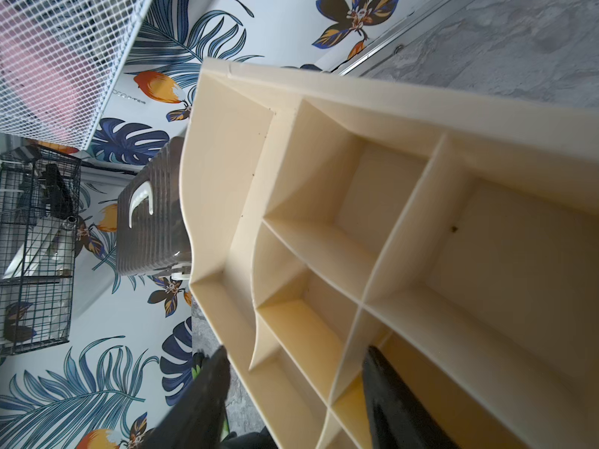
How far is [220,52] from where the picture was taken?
396 millimetres

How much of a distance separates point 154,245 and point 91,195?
1.446ft

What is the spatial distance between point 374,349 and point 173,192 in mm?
354

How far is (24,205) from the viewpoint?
52.9 cm

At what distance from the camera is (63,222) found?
0.511 metres

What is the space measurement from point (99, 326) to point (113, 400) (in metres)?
0.171

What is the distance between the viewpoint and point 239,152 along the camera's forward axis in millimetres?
164

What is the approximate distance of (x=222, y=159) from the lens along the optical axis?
0.531 ft

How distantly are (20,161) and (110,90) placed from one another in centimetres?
47.3

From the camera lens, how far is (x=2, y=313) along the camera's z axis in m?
0.484

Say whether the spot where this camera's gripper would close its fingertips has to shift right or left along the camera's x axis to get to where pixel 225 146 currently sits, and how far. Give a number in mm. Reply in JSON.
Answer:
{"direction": "left", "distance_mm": 47}

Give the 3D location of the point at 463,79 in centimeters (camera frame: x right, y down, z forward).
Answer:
(20.0, -16.5, 30.5)

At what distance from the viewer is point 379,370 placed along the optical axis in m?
0.081

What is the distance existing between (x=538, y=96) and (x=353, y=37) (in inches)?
10.43

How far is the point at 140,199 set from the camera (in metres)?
0.442

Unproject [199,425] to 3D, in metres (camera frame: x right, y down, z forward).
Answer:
(-0.027, 0.050, 0.068)

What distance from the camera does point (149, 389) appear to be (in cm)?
67.7

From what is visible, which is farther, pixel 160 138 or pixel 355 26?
pixel 160 138

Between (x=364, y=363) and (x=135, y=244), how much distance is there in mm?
470

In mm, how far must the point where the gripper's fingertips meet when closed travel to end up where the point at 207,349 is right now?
676

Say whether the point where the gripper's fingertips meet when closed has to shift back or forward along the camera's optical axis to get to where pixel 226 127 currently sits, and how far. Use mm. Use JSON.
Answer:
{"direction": "forward", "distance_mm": 58}

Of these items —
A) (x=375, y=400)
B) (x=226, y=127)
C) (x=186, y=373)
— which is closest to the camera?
(x=375, y=400)

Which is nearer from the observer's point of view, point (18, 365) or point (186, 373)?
point (18, 365)

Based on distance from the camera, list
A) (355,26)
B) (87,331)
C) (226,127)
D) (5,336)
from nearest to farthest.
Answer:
(226,127)
(355,26)
(5,336)
(87,331)

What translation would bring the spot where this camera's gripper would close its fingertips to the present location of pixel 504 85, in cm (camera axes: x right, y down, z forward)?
(22.9, -19.4, 18.2)

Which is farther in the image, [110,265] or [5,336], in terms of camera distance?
[110,265]

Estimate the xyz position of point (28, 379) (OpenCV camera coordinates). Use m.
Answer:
(-0.565, 0.302, 0.526)
